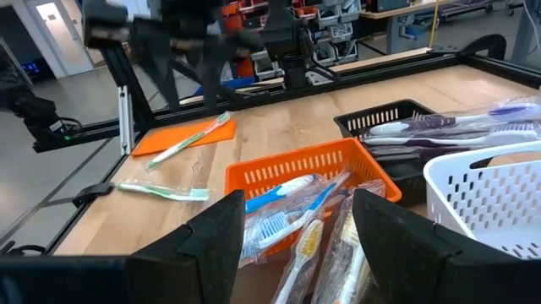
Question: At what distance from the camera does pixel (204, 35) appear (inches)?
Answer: About 11.6 in from the camera.

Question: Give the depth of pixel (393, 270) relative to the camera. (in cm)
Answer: The camera is 7.7 cm from pixel (393, 270).

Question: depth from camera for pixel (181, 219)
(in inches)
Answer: Depth: 13.3 in.

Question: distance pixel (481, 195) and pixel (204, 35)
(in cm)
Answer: I get 30.2 cm.

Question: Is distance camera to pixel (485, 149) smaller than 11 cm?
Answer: no

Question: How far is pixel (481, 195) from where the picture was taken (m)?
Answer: I'd say 0.218 m.

